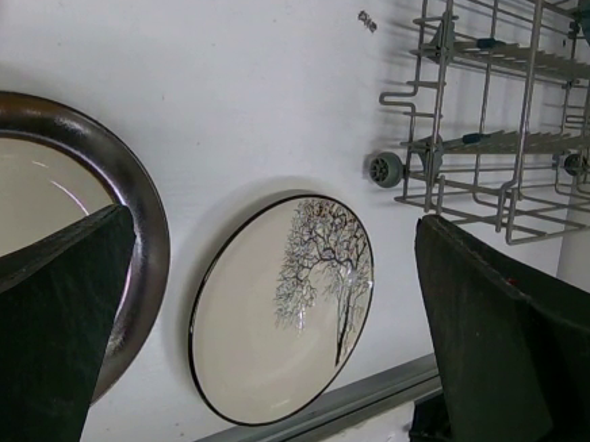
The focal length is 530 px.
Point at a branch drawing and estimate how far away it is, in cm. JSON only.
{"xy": [326, 256], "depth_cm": 51.5}
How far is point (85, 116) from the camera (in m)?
0.327
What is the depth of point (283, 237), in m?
0.479
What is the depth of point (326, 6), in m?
0.478
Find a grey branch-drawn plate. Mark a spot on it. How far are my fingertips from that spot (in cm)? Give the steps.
Where the fingertips would meet: pixel (270, 219), depth ≈ 14.9 cm
Grey branch-drawn plate: pixel (284, 293), depth ≈ 49.4 cm
Forward = object depth - fingertip depth = 49.4 - 14.9 = 34.5 cm
Right of the fingertips ≈ -0.1 cm
Down from the fingertips ≈ 10.8 cm
Straight-line distance = sqrt(forward^2 + right^2 + down^2) = sqrt(34.5^2 + (-0.1)^2 + 10.8^2) = 36.2 cm
